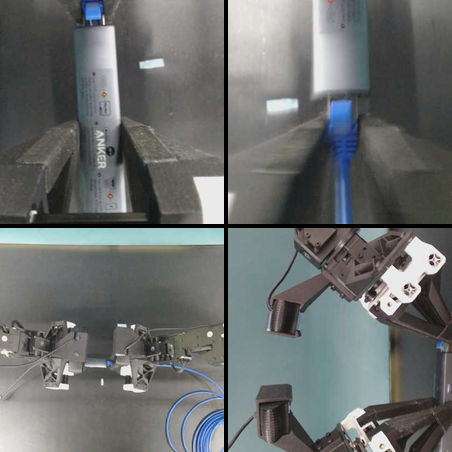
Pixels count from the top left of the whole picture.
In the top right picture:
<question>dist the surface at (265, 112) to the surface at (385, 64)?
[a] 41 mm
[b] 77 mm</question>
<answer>[b] 77 mm</answer>
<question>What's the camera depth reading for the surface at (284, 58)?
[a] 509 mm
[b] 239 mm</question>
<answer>[b] 239 mm</answer>
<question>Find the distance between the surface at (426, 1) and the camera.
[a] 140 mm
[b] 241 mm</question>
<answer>[b] 241 mm</answer>
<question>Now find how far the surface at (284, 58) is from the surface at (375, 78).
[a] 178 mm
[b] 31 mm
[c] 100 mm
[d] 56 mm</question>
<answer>[d] 56 mm</answer>
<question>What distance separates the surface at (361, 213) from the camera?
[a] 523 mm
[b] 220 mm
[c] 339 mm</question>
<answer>[b] 220 mm</answer>
